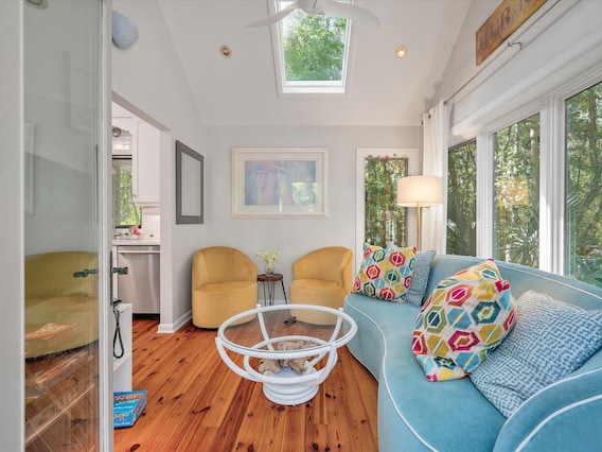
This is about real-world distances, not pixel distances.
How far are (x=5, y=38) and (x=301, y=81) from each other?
322 centimetres

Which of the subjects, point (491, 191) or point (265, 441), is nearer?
point (265, 441)

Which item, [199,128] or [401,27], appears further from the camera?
[199,128]

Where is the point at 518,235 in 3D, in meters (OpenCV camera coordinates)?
(1.75, 0.07, 2.24)

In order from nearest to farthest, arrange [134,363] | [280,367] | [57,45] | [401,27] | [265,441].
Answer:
[57,45] < [265,441] < [280,367] < [134,363] < [401,27]

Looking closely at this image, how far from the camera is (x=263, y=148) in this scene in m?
3.67

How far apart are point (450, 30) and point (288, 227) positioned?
268 centimetres

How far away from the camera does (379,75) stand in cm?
315

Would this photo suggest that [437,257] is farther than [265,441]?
Yes

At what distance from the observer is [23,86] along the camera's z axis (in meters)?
0.63

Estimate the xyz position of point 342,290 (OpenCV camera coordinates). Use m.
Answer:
(0.44, 0.66, 2.93)

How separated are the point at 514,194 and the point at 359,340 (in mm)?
1726

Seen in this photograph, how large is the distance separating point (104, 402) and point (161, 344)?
1.82 m

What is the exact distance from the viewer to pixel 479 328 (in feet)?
3.65

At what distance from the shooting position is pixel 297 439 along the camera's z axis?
4.68 feet

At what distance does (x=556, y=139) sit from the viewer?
6.04 ft

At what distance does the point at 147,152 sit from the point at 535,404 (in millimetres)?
3651

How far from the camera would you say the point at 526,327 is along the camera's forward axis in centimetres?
107

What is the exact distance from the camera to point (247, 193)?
12.1 ft

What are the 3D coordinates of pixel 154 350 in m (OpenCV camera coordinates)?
(-1.27, 1.08, 2.51)

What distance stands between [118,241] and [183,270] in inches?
31.8

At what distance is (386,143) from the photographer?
3.64 m

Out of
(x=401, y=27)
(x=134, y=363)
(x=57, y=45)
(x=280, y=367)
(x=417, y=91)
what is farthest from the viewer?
(x=417, y=91)
